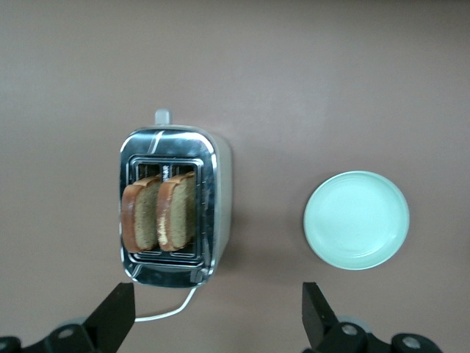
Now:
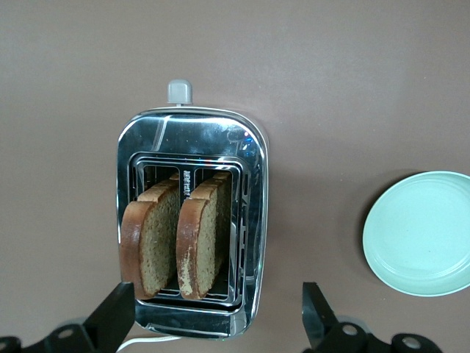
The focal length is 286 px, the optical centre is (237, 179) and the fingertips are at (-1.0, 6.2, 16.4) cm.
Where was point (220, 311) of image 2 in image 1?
[188, 266]
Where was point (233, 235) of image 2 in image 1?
[197, 209]
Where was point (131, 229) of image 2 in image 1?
[127, 200]
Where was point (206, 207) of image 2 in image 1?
[177, 187]
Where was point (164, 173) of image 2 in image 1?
[152, 172]
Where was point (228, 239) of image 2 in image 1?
[196, 216]
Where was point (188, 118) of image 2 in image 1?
[166, 132]
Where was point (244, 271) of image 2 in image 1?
[205, 235]
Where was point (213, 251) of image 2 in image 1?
[184, 222]
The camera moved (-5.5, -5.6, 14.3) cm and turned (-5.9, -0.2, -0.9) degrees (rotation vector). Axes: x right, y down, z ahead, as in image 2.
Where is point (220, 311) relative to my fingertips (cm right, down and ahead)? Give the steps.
In image 1: (188, 266)
Lens distortion: small
Without the rotation = (188, 266) rotated by (5.9, 0.2, 0.9) degrees = (189, 234)
Shift in y = 234 - 311 = -77 px
Pixels from centre = 234 - 179 = 55 px
Depth = (focal length · move down - pixels from centre · move ahead) / shift = (286 · (-5.6) - 55 · 14.3) / (-77) = (-1601.6 - 786.5) / (-77) = -2388.1 / (-77) = 31.0 cm
Right of the camera = (x - centre x) · depth / focal length = (220 - 237) · 31.0 / 286 = -1.8 cm
Down from the camera = (y - centre y) · depth / focal length = (311 - 179) · 31.0 / 286 = 14.3 cm
Offset = (right, down, depth) - fingertips = (-1.8, 14.3, 31.0) - (-1.0, 6.2, 16.4) = (-0.8, 8.1, 14.6) cm
Would closing now pinch that exact spot? no
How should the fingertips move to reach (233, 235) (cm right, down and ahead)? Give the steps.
In image 1: (197, 209)
Lens distortion: small
Without the rotation = (197, 209) rotated by (5.9, 0.2, 0.9) degrees = (198, 179)
Shift in y = 179 - 235 = -56 px
Pixels from centre = 179 - 179 = 0 px
Depth = (focal length · move down - pixels from centre · move ahead) / shift = (286 · (-5.6) - 0 · 14.3) / (-56) = (-1601.6 - 0) / (-56) = -1601.6 / (-56) = 28.6 cm
Right of the camera = (x - centre x) · depth / focal length = (233 - 237) · 28.6 / 286 = -0.4 cm
Down from the camera = (y - centre y) · depth / focal length = (235 - 179) · 28.6 / 286 = 5.6 cm
Offset = (right, down, depth) - fingertips = (-0.4, 5.6, 28.6) - (-1.0, 6.2, 16.4) = (0.6, -0.6, 12.2) cm
Would closing now pinch that exact spot? no
